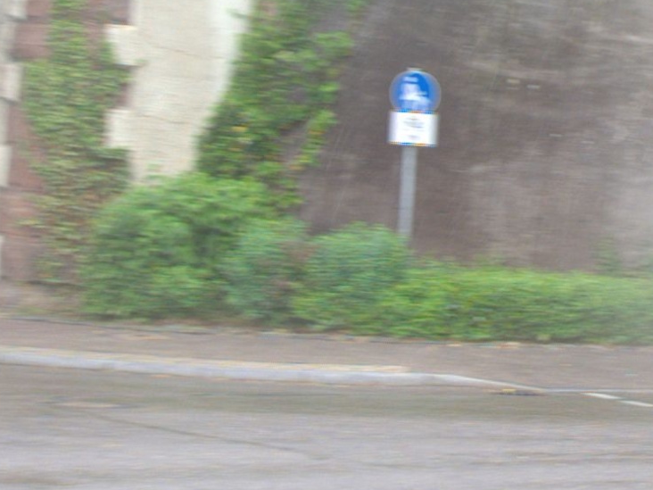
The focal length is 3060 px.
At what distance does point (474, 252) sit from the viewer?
30.4 m

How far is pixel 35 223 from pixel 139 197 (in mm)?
1136

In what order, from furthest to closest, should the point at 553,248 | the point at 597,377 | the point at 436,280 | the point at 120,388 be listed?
the point at 553,248 → the point at 436,280 → the point at 597,377 → the point at 120,388

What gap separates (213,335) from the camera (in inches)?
1127

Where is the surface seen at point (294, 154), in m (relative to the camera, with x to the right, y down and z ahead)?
(-0.33, -0.91, 31.39)

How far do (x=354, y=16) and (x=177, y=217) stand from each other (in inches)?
131

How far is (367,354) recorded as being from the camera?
27228 mm

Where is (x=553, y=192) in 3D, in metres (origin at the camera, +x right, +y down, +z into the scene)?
(2.24, -0.51, 30.09)

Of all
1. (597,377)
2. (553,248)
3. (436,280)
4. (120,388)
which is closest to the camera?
(120,388)

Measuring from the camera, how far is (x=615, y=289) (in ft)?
91.3

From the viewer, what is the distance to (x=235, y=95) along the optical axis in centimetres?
3180

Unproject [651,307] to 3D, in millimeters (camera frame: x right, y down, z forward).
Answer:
(2954, 565, 27718)

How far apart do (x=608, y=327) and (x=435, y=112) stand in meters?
2.61

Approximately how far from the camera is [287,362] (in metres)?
26.3

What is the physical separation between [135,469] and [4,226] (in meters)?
13.9

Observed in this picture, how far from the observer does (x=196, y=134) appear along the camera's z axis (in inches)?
1245

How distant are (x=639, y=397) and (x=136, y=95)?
8037mm

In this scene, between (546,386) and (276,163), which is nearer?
(546,386)

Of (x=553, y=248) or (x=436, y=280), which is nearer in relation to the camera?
(x=436, y=280)

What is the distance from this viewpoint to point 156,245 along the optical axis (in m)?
29.8

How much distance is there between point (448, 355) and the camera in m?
27.9

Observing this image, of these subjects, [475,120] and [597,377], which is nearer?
[597,377]

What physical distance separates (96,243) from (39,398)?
7.72 meters
